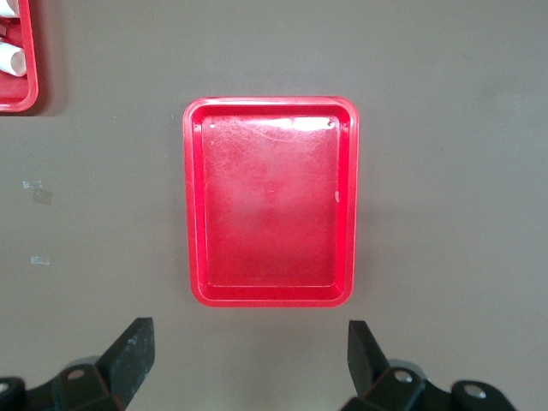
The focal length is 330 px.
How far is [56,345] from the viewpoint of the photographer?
591 millimetres

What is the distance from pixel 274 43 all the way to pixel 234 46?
6.2 cm

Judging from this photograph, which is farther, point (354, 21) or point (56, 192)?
point (56, 192)

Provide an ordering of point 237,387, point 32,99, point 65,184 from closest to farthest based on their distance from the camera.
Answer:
point 32,99, point 65,184, point 237,387

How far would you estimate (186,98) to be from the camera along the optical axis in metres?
0.522

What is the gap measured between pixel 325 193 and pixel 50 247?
477mm

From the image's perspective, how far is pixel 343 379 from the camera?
59.4cm

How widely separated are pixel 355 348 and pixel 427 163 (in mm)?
469

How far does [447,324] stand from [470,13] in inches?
19.92

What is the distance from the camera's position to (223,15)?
1.646ft

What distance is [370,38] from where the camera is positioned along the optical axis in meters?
0.504

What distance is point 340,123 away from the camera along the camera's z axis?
0.519 metres

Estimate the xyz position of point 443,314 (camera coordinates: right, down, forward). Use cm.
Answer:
(29.2, 18.8, 57.3)

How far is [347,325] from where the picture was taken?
578 millimetres

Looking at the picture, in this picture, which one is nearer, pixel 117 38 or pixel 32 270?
pixel 117 38

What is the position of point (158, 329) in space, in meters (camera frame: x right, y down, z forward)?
(-0.208, 0.217, 0.583)

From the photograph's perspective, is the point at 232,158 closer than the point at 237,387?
Yes

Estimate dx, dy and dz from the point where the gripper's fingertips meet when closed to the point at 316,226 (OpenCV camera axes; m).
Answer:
(0.077, -0.027, 0.386)

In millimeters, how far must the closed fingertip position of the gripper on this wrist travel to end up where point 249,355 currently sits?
474

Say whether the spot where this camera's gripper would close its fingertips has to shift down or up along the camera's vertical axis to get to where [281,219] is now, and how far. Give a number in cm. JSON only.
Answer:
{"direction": "up", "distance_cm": 3.9}

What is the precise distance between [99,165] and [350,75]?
0.428 m

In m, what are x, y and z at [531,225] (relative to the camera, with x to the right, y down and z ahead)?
(0.425, 0.031, 0.546)

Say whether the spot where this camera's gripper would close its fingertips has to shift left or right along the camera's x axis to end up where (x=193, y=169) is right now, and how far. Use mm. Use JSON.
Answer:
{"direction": "left", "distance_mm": 117}

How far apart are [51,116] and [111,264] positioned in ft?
0.853

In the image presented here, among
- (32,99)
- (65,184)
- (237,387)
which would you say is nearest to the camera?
(32,99)

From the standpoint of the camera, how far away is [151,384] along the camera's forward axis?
601mm

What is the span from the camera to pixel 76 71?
51.7 centimetres
